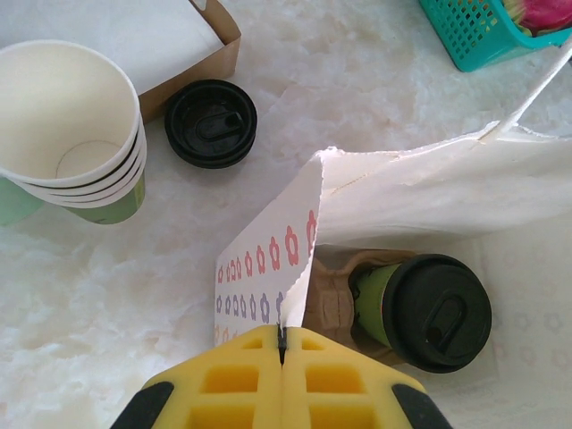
the bag near (483, 197) vs the black lid near (211, 115) closest = the bag
the black lid near (211, 115) grip opening = 8.8cm
depth to the brown box near (219, 64) = 36.4cm
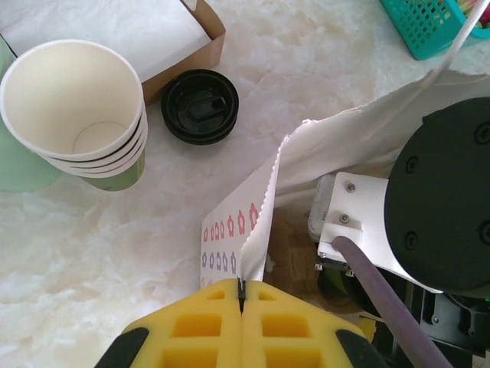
depth to the black lid near (200, 101) = 36.7cm
